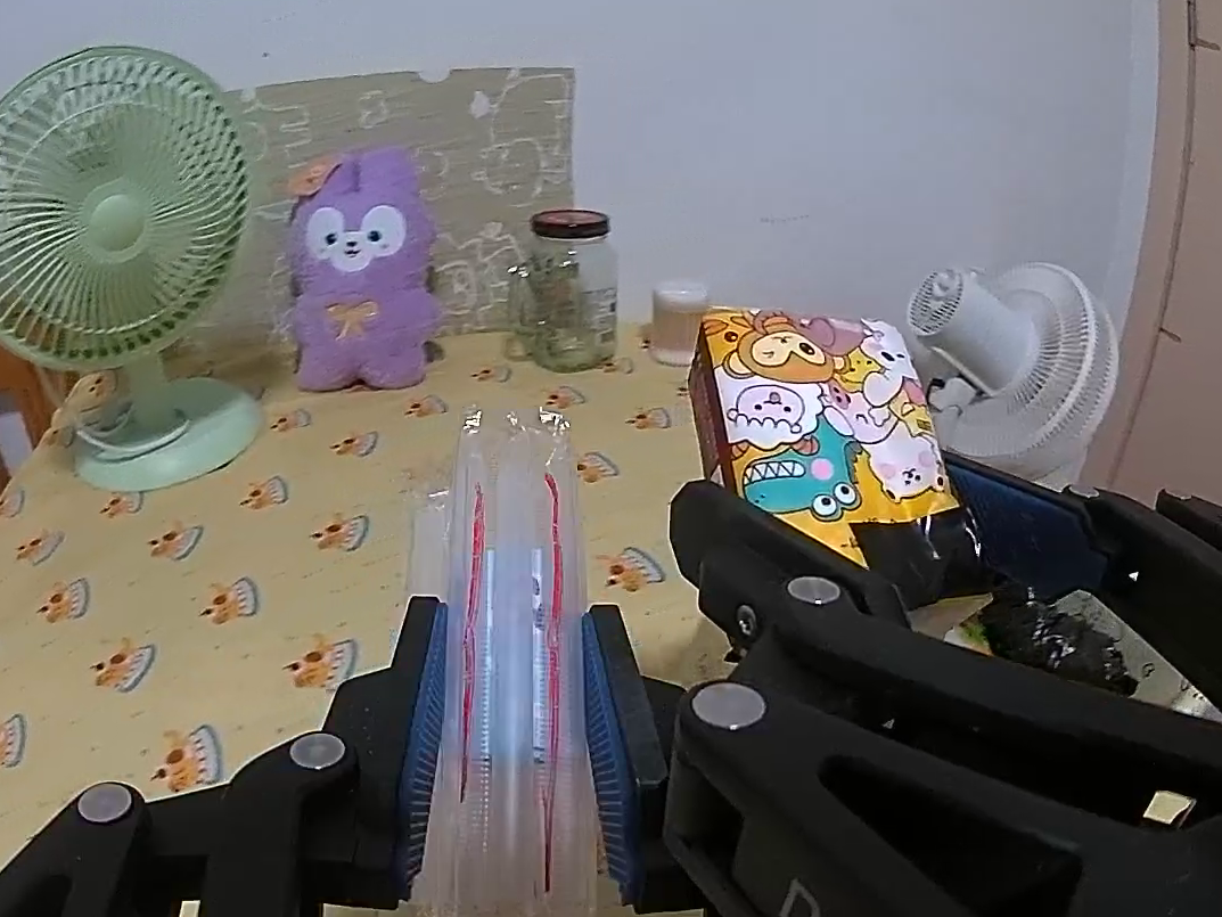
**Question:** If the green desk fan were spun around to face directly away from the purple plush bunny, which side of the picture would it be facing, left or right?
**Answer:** Left

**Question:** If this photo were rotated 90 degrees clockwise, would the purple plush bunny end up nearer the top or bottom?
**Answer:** Top

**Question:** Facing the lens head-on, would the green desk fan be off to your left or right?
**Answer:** Right

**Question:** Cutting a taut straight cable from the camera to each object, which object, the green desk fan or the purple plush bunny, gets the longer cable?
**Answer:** The purple plush bunny

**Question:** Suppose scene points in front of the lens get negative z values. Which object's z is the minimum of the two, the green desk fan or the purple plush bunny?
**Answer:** The purple plush bunny

